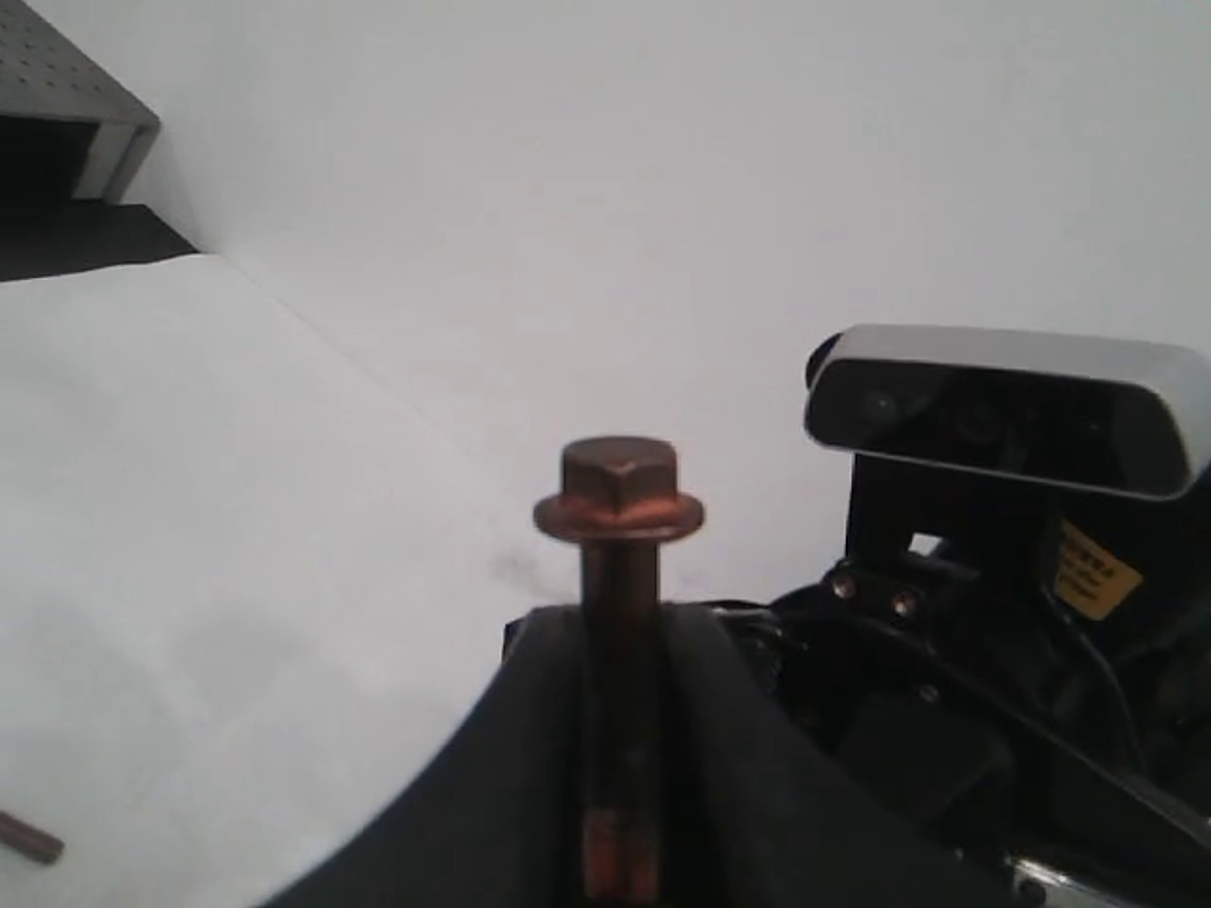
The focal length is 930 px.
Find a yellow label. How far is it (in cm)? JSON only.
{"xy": [1094, 581], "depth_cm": 21.2}
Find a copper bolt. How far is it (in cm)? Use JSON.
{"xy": [619, 506], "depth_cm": 10.1}
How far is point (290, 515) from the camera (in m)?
0.59
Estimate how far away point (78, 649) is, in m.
0.43
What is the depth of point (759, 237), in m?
0.63
